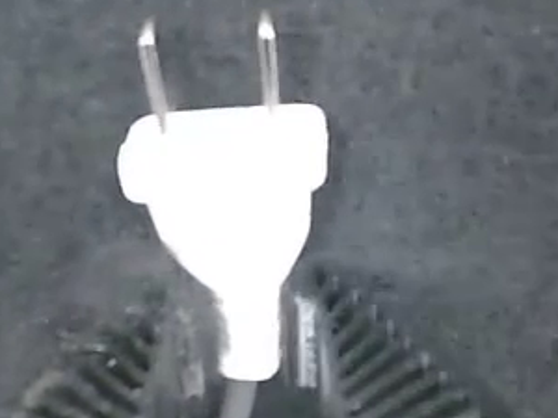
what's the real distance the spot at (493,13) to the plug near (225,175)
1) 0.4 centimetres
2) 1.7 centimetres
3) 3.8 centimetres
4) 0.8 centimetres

3

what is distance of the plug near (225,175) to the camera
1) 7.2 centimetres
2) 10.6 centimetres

2

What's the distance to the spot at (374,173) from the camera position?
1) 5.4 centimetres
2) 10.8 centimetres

2

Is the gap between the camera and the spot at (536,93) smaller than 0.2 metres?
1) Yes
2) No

1

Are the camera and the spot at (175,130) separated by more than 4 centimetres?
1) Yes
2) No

1

